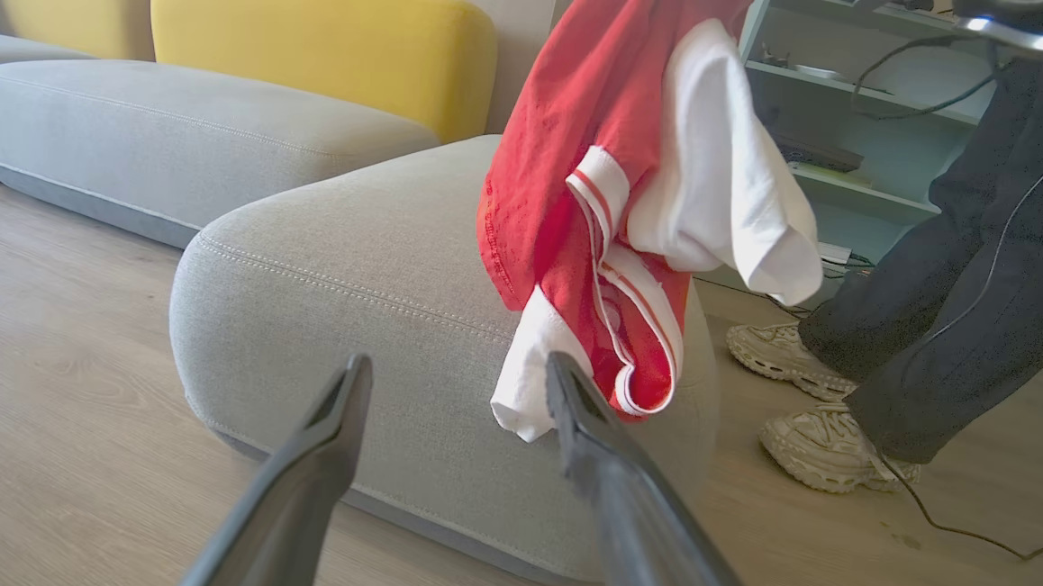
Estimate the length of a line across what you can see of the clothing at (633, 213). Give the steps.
Actual span ≈ 17.1 cm
Edges: (479, 226), (805, 199)
Apparent span = sqrt((805 - 479)^2 + (226 - 199)^2) = 327 px
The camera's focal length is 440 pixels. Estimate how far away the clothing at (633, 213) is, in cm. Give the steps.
Distance from the camera = focal length * actual span / apparent span = 440 * 17.1 / 327 = 23.0 cm
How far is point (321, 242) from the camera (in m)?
0.419
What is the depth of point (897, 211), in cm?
124.8
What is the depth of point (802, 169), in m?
1.260
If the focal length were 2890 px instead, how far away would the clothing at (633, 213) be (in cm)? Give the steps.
Distance from the camera = focal length * actual span / apparent span = 2890 * 17.1 / 327 = 151.1 cm
